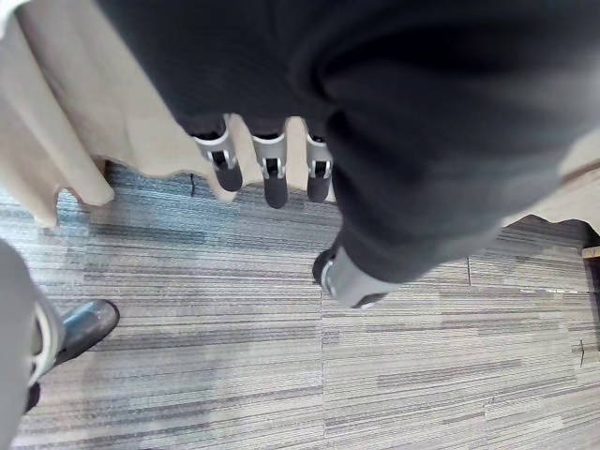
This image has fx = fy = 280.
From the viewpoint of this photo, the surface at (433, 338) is 72.5cm away.
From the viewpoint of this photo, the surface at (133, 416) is 45.8cm away.
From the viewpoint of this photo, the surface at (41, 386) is 42.4cm away.
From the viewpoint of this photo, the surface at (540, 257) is 95.4cm away.
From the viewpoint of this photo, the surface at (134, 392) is 46.5cm away.
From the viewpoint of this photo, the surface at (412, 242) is 6.0cm away.
